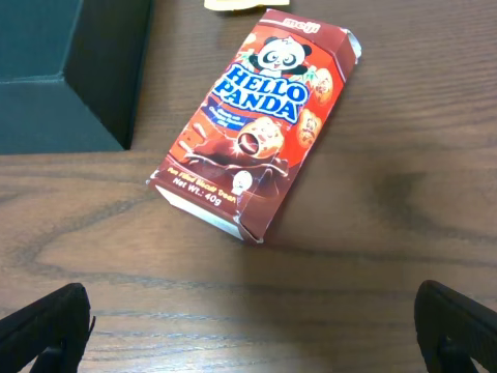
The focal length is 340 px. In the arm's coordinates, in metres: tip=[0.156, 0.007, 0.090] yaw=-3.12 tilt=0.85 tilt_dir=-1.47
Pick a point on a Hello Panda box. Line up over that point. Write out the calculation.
Hello Panda box: at (225, 174)
Going straight down, the gripper lands at: (262, 321)
Offset right in the picture ≈ -0.016 m
Offset up in the picture ≈ 0.070 m
Picture right, in the arm's axes = (cos(yaw), sin(yaw)) = (cos(-3.12), sin(-3.12)) = (-1.000, -0.022)
Picture up, in the arm's axes = (-sin(yaw), cos(yaw)) = (0.022, -1.000)
Move = offset right · picture right + offset up · picture up = -0.016 · (-1.000, -0.022) + 0.070 · (0.022, -1.000) = (0.018, -0.070) m
New position = tip + move = (0.156, 0.007) + (0.018, -0.070) = (0.174, -0.063) m
Distance to move = √(0.018² + (-0.070)²) = 0.072 m
Already lined up (within 0.02 m)? 0.072 ≥ 0.02, so no
